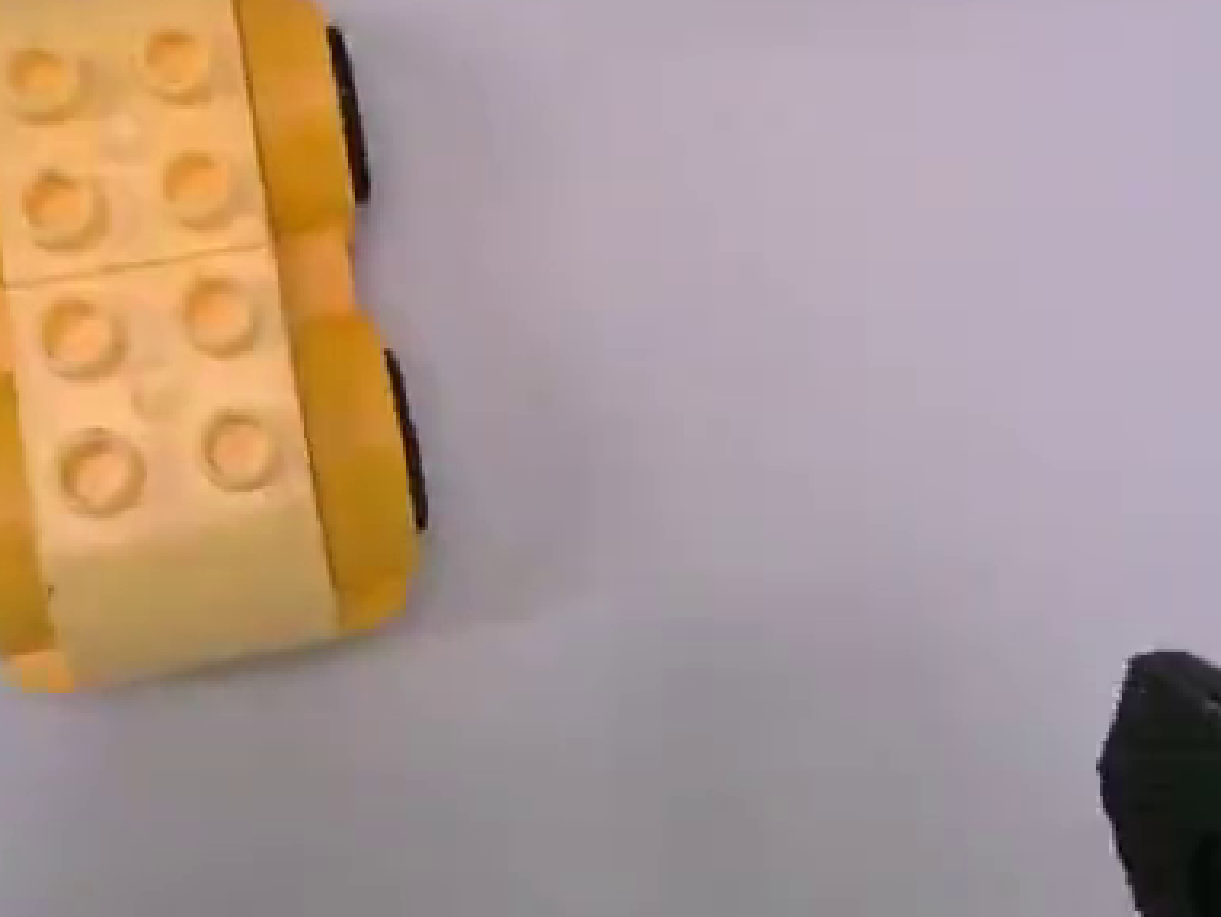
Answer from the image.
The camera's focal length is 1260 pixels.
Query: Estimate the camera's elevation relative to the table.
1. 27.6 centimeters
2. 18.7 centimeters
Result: 2
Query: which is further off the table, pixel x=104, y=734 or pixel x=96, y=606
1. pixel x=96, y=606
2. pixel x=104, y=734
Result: 1
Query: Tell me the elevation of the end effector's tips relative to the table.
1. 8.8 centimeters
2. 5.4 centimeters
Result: 1
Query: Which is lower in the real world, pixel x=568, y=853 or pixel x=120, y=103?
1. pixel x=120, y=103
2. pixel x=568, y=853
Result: 2
